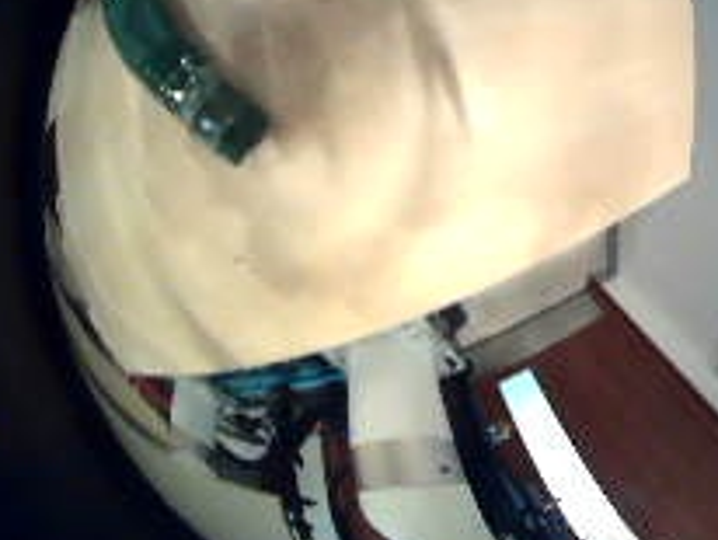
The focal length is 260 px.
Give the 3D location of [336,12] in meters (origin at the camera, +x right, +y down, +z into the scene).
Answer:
(-0.028, -0.114, 0.096)

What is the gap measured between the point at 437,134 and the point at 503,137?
4.0 centimetres

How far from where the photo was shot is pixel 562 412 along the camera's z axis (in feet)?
3.28

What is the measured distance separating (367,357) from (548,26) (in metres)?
0.31

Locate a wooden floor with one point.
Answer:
[663, 437]

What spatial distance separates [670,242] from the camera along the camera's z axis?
0.48 metres

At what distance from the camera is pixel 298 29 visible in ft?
0.34

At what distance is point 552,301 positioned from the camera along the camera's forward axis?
1.25 metres

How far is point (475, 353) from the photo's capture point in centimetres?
150.7

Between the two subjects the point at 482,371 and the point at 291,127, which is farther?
the point at 482,371

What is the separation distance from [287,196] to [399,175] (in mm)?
69

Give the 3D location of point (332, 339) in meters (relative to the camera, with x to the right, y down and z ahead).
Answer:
(-0.025, 0.060, 0.254)

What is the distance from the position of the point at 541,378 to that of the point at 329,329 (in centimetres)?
138.8

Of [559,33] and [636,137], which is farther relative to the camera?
[636,137]

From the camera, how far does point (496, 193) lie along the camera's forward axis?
0.474 ft

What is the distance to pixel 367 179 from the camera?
150 mm

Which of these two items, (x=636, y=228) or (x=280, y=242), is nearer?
(x=280, y=242)

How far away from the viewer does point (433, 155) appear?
13.5 centimetres
